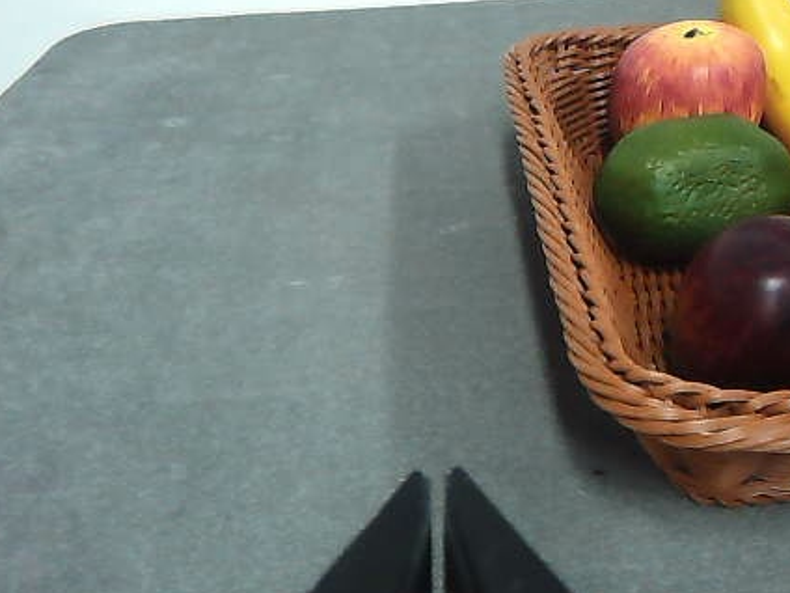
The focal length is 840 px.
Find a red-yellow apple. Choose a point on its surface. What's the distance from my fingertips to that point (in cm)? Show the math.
Where the fingertips would meet: pixel (445, 495), depth: about 12.3 cm
Red-yellow apple: pixel (692, 68), depth: about 36.2 cm
Ahead = object depth - fingertip depth = 36.2 - 12.3 = 23.9 cm
Right of the fingertips: about 10.7 cm
Down from the fingertips: about -12.5 cm
Total distance = sqrt(ahead^2 + right^2 + down^2) = sqrt(23.9^2 + 10.7^2 + (-12.5)^2) = 29.0 cm
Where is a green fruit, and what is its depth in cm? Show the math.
Position in the image: (682, 178)
Edge pixels: (602, 221), (777, 141)
Apparent size = sqrt((777 - 602)^2 + (221 - 141)^2) = 192 px
Physical size: about 7.3 cm
Depth = focal length * physical size / apparent size = 840 * 7.3 / 192 = 31.9 cm
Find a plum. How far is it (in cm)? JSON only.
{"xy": [783, 299], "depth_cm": 24.7}
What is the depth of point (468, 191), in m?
0.43
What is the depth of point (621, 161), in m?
0.33
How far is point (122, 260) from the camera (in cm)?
39.1
